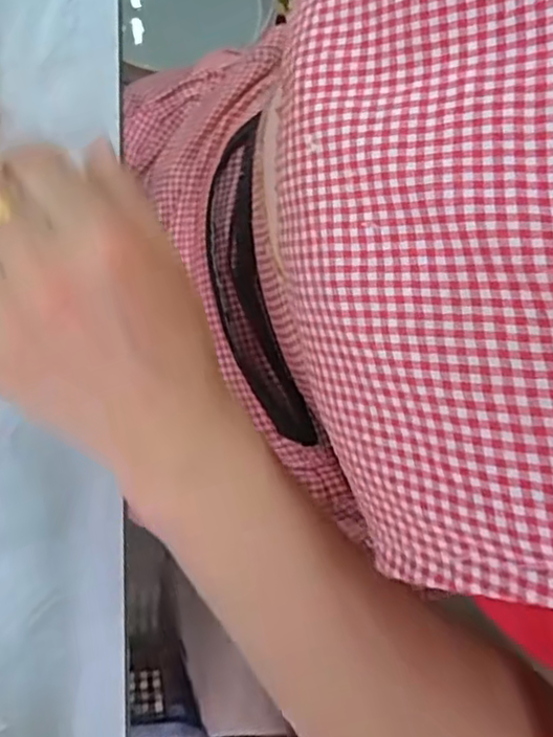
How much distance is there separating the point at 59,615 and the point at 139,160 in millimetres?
270

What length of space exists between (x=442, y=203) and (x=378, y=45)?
52 millimetres

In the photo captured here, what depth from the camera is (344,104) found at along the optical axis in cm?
18.6

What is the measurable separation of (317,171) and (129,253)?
0.07 meters

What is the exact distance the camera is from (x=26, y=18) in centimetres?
36.8

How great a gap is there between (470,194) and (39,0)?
13.40 inches

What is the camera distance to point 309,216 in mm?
196

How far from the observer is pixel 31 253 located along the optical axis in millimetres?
215

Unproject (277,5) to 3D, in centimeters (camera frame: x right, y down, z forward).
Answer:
(0.1, -47.2, 79.7)

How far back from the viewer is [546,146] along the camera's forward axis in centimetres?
16.5

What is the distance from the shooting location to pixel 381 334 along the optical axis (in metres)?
0.18

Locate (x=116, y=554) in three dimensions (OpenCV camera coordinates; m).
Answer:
(-0.089, 0.091, 0.376)

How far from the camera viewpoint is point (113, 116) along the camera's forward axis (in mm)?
376

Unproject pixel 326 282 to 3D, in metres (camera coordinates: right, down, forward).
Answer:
(0.012, -0.028, 0.194)

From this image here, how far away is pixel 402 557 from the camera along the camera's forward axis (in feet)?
0.68

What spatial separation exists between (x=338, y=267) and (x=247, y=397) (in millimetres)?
179

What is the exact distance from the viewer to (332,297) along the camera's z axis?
19.2 cm
